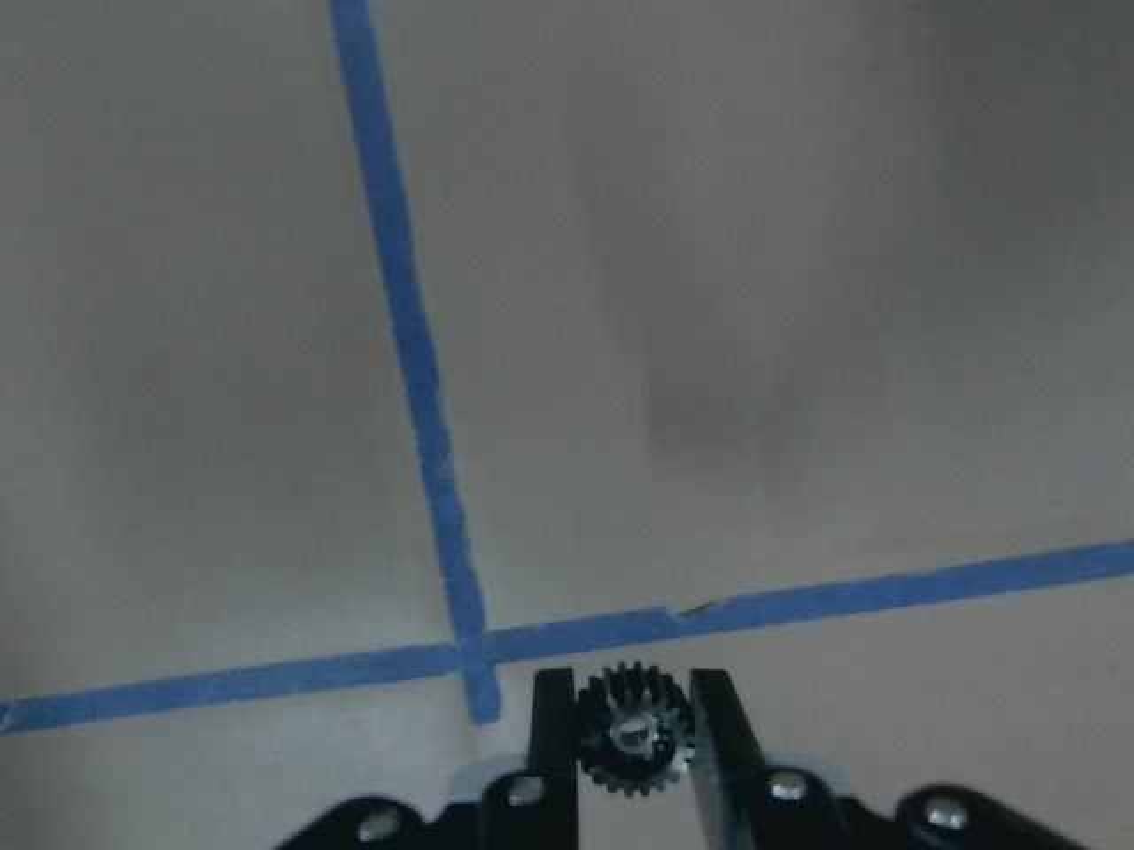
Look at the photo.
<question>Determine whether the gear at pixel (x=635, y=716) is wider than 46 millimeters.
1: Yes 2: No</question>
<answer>2</answer>
